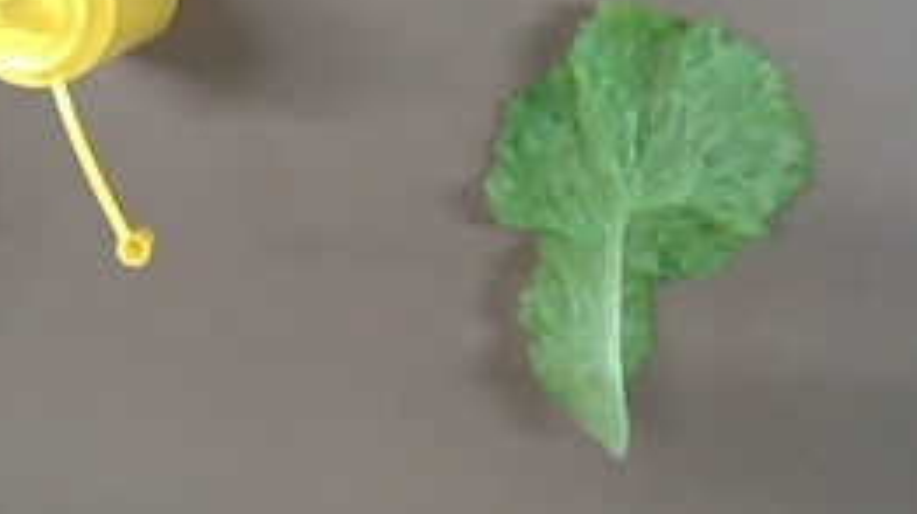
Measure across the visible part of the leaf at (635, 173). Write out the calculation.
Physical size ≈ 14.3 cm
Edges: (526, 338), (728, 35)
Size in pixels = √((728 − 526)² + (338 − 35)²) = 364 px
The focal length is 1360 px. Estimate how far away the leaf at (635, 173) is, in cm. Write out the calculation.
Depth = focal length × physical size / size in pixels = 1360 × 14.3 / 364 = 53.4 cm
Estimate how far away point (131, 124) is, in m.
0.545
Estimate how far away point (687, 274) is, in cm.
55.0
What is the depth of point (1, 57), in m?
0.394
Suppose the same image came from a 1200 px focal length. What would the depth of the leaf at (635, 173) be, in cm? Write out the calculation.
Depth = focal length × physical size / size in pixels = 1200 × 14.3 / 364 = 47.1 cm
